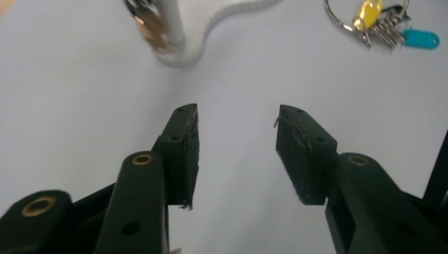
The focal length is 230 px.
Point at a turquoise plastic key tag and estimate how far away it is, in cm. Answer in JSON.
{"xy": [421, 38], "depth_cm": 27.1}
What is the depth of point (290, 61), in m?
0.26
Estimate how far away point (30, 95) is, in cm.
24.4
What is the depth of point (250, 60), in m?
0.26
